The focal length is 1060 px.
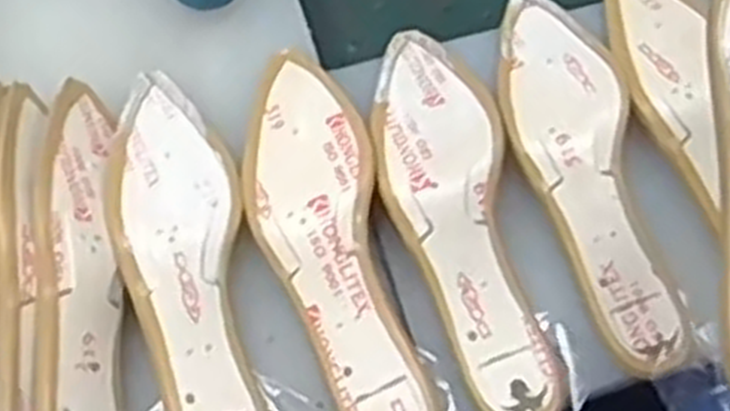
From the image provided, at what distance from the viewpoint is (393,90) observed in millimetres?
668

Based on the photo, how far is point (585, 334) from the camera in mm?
606

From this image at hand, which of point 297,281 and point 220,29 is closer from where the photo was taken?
point 297,281

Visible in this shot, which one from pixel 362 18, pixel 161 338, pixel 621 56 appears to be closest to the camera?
pixel 161 338

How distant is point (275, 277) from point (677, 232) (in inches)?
9.40

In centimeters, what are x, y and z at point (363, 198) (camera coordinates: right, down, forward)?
(-0.1, -0.5, 61.8)

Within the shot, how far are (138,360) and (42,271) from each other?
0.073m

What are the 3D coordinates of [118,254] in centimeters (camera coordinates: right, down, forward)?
(-13.7, 2.7, 59.7)

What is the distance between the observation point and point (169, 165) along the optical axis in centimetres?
63.5

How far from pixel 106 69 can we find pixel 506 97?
26.2cm

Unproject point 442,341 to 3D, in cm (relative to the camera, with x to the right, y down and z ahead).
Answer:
(4.4, 7.6, 60.5)

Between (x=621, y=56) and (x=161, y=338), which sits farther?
(x=621, y=56)

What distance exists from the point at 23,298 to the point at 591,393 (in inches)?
12.28

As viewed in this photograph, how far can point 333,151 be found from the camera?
633 millimetres

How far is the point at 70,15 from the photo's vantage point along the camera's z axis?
2.326ft

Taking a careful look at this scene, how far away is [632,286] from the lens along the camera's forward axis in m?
0.614

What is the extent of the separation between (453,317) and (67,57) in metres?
0.308

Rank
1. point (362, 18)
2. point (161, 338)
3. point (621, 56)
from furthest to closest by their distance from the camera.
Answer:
point (362, 18)
point (621, 56)
point (161, 338)

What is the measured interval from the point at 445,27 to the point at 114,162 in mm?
266

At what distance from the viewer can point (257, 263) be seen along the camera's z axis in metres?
0.625

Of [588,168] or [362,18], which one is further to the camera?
[362,18]

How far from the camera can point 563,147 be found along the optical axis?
63.6 centimetres

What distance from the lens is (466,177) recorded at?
24.55 inches
